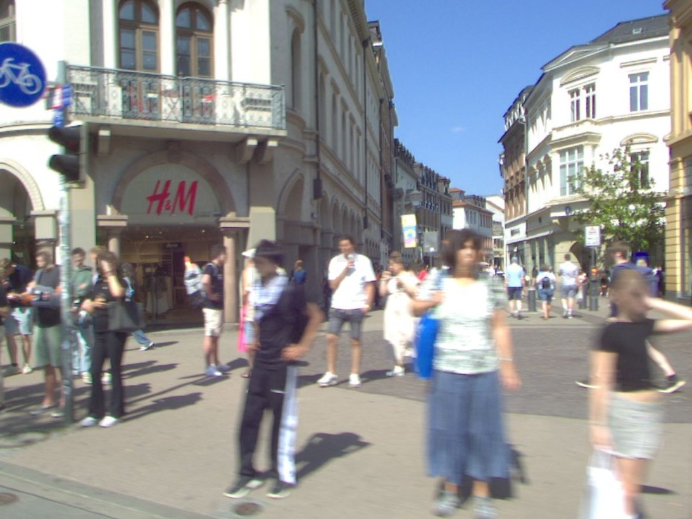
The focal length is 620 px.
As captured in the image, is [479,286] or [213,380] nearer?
[479,286]

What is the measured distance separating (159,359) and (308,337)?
6.40 meters

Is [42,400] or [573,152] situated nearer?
[42,400]

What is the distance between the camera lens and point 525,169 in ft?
165

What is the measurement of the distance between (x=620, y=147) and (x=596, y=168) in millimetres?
1665

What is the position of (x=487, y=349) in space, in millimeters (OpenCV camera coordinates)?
(842, 516, 3752)

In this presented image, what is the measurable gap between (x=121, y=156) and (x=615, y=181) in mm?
26318

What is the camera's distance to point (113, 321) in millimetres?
5906

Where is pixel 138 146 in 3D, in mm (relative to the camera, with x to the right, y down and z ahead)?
(-4646, -2424, 13717)

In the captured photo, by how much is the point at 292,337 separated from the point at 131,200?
13255 millimetres

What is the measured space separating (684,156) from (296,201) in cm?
1458

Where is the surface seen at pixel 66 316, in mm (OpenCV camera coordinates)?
(-2808, 545, 6072)

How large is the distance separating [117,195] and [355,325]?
26.0 feet

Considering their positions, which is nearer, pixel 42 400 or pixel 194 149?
pixel 42 400

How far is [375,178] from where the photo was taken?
40.5 metres

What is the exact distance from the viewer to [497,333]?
3.87 metres

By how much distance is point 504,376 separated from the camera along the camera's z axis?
145 inches

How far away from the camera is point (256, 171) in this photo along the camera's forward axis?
1470 cm

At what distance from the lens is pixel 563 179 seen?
39021 mm

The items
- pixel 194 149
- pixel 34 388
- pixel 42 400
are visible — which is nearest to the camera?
pixel 42 400

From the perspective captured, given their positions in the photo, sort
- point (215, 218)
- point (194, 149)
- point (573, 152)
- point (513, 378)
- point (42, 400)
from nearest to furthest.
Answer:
point (513, 378) → point (42, 400) → point (194, 149) → point (215, 218) → point (573, 152)

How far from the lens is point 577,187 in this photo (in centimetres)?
3799

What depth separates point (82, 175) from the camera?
5899 mm
